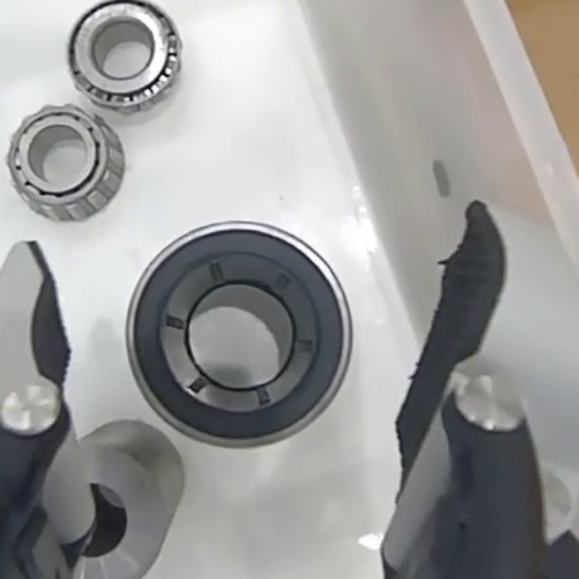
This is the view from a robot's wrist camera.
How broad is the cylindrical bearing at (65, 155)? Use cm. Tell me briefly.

The estimated width of the cylindrical bearing at (65, 155) is 3.8 cm.

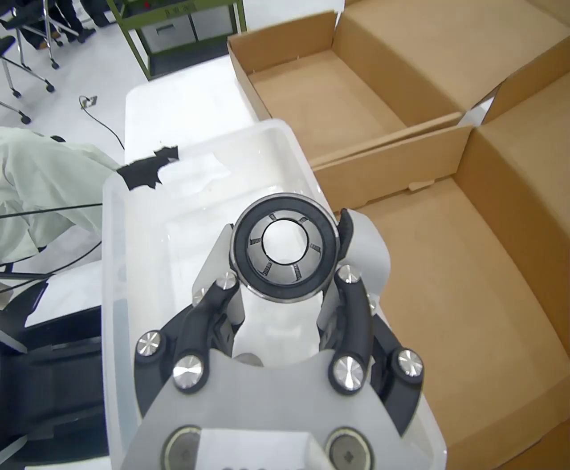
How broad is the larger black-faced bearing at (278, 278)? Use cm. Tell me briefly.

The estimated width of the larger black-faced bearing at (278, 278) is 4.9 cm.

